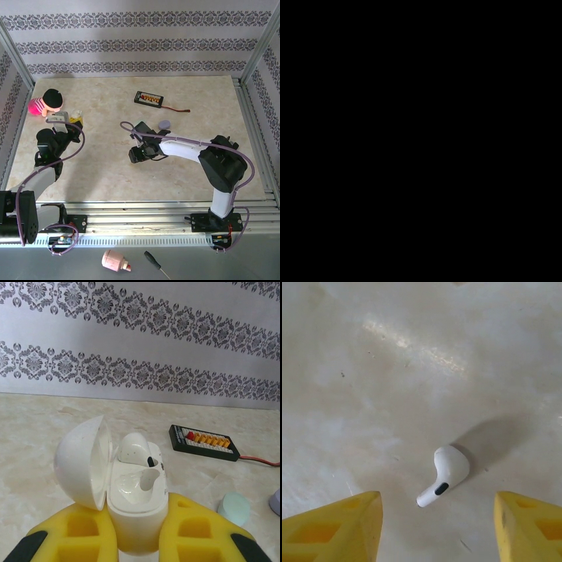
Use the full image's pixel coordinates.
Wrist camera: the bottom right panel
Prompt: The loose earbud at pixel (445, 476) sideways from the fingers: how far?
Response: 0.004 m to the right

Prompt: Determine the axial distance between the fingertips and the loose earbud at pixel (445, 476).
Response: Approximately 0.024 m

